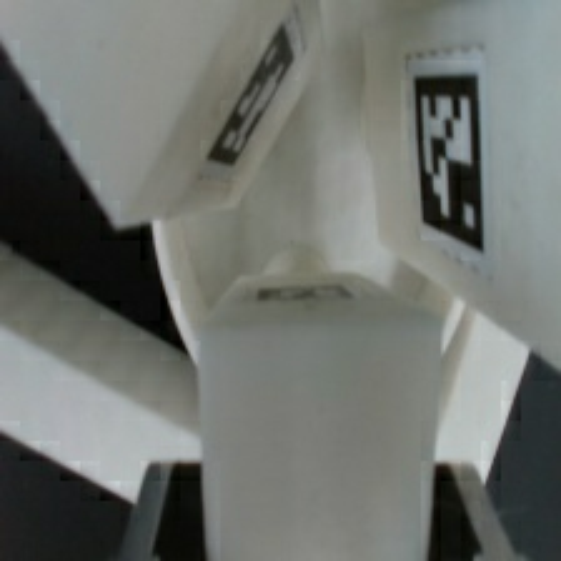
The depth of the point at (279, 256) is 0.14 meters.
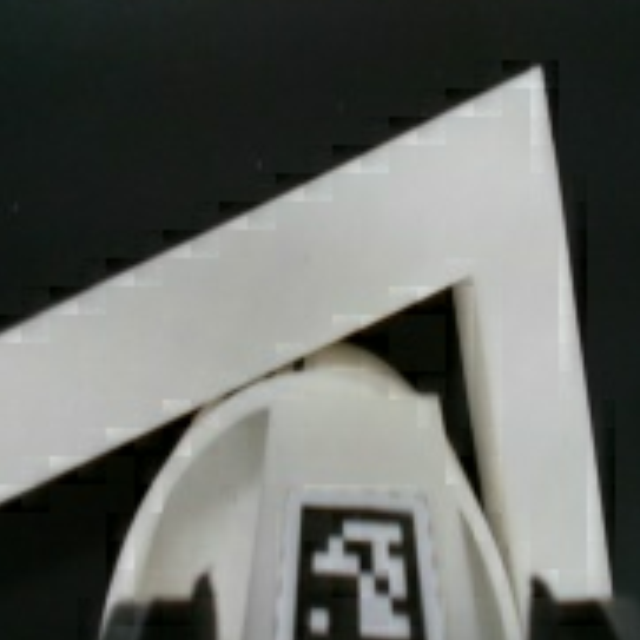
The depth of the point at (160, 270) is 0.12 meters.
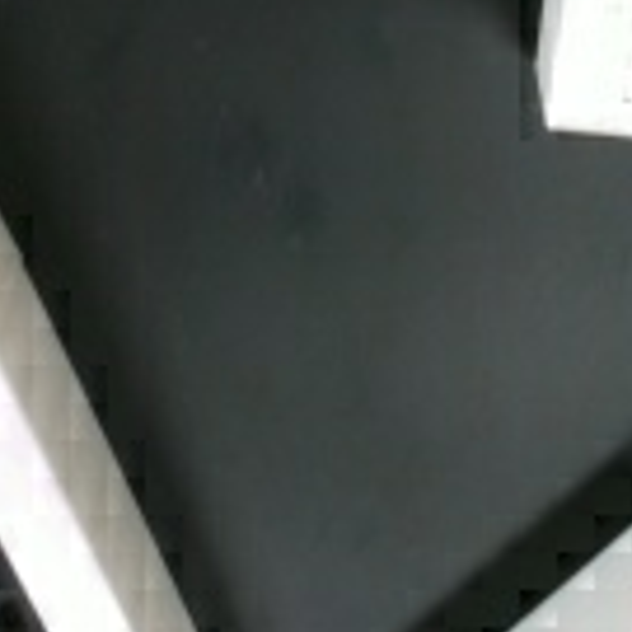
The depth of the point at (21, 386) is 0.20 meters.
